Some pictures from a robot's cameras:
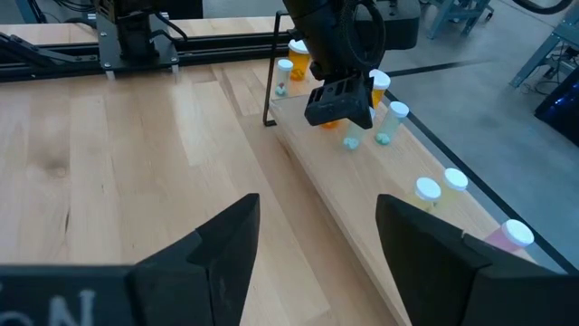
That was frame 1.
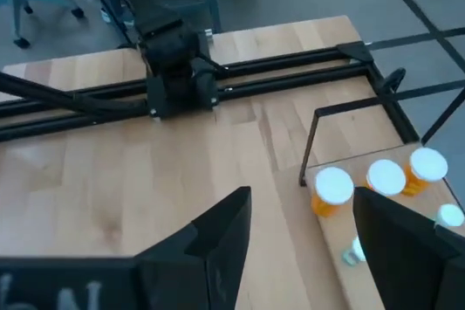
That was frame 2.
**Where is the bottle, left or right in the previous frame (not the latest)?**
Right

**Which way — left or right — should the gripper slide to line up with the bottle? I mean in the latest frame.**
Right

